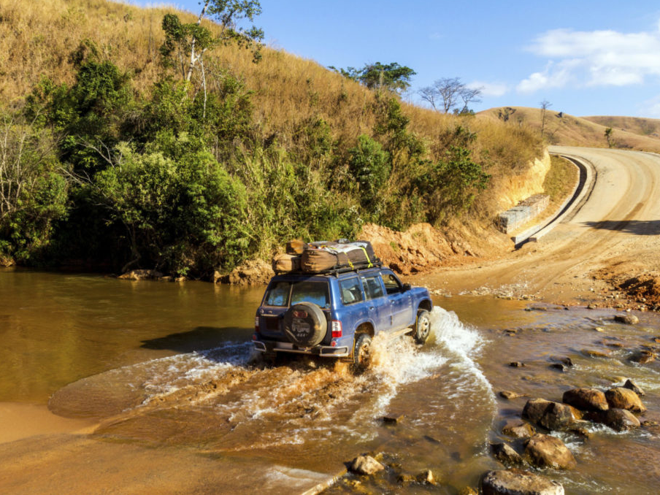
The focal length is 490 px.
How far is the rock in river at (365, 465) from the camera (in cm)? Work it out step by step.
Edge pixels: (350, 466), (384, 466)
Physical size ≈ 38.1 cm
Apparent size = 384 − 350 = 34 px
Depth = focal length × physical size / apparent size = 490 × 38.1 / 34 = 549.1 cm
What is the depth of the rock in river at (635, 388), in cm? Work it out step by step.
Edge pixels: (624, 382), (645, 394)
Physical size ≈ 39.2 cm
Apparent size = √((645 − 624)² + (394 − 382)²) = 24 px
Depth = focal length × physical size / apparent size = 490 × 39.2 / 24 = 800.3 cm
